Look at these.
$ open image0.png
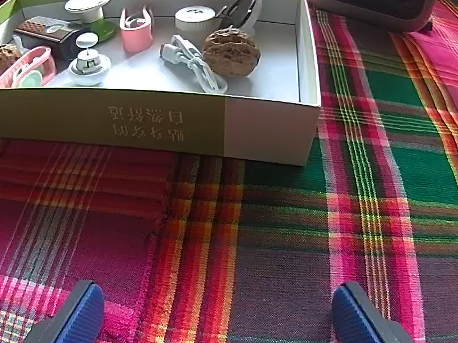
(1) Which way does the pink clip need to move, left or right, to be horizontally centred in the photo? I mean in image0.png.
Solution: Right
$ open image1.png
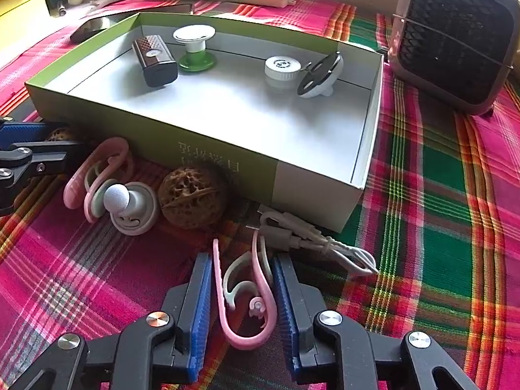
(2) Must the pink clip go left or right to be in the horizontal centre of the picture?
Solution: Right
